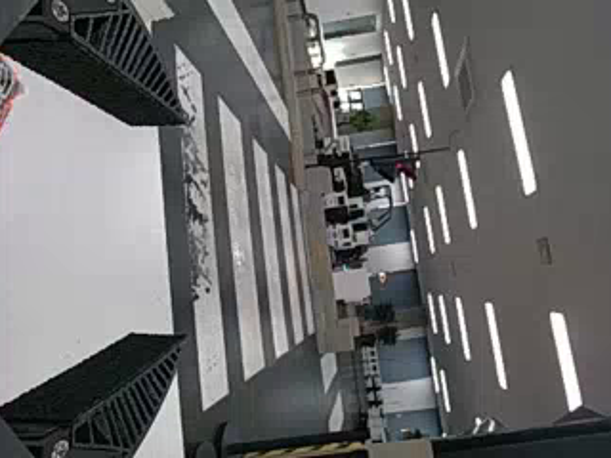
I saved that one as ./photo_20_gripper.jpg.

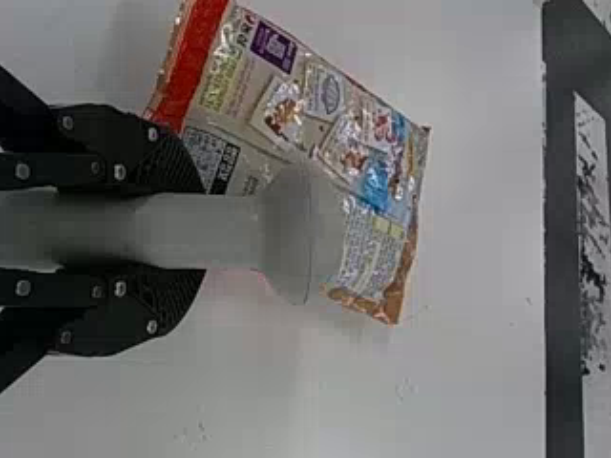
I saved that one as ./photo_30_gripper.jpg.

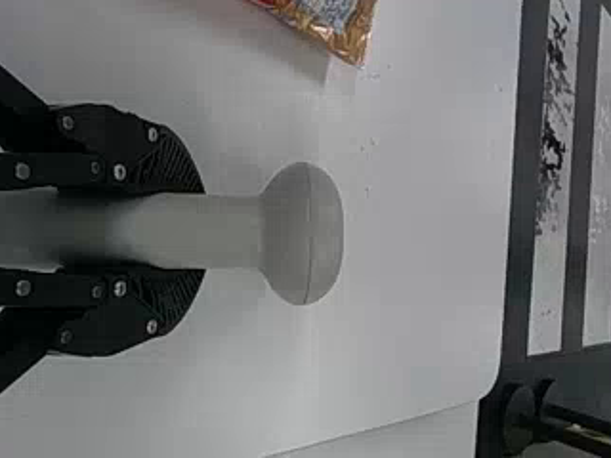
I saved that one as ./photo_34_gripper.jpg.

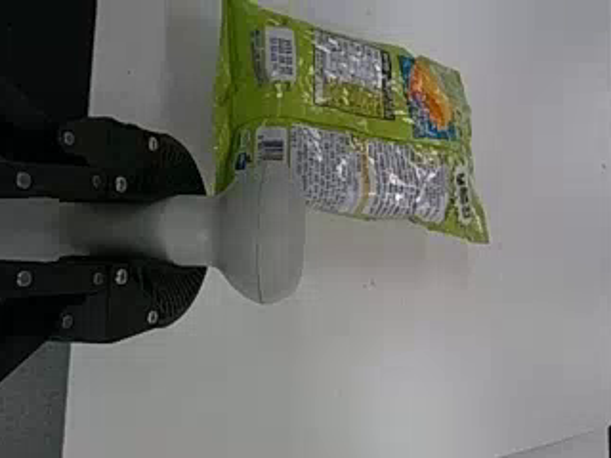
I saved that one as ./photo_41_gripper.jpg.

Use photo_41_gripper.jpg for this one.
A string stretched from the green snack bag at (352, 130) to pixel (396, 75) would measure 7 cm.
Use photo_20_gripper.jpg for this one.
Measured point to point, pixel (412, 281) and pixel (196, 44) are 1196 cm apart.
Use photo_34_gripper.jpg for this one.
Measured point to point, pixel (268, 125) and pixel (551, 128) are 238 cm apart.
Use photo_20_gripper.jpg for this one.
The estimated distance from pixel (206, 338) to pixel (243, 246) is 110 cm.
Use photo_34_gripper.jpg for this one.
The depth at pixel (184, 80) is 23 cm.
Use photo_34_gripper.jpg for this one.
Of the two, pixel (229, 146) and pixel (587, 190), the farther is pixel (587, 190).
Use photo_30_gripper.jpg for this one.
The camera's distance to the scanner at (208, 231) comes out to 19 cm.
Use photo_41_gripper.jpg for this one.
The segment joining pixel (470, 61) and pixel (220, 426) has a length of 40 cm.
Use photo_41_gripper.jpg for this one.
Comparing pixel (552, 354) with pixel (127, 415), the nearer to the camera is pixel (127, 415).
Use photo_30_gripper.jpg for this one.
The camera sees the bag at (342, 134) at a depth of 29 cm.
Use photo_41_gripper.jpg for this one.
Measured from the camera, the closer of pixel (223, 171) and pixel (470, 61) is pixel (223, 171).
